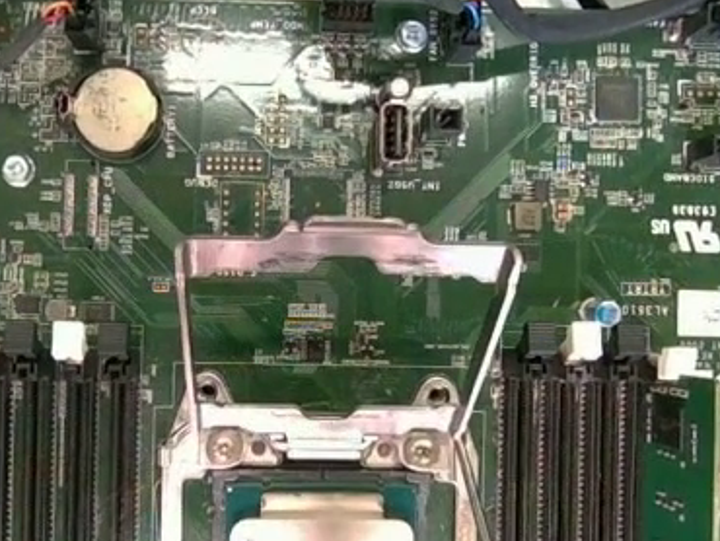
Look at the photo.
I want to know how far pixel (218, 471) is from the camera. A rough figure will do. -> About 7 in.
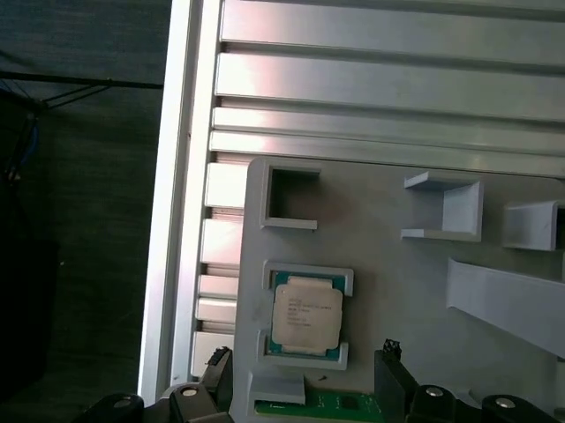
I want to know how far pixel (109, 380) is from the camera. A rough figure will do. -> About 42 in.
